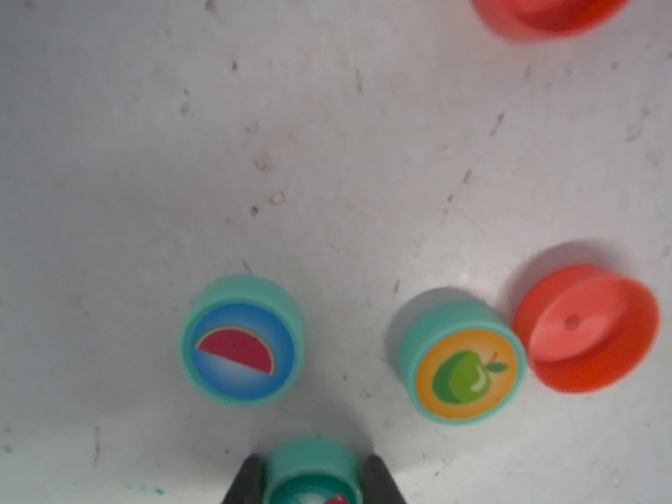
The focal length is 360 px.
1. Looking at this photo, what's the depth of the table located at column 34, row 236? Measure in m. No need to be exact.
Depth: 0.07 meters.
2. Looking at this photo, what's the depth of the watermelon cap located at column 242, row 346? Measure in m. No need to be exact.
Depth: 0.07 meters.
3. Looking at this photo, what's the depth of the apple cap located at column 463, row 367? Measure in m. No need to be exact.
Depth: 0.08 meters.
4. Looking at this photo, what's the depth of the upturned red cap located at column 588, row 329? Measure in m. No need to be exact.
Depth: 0.08 meters.
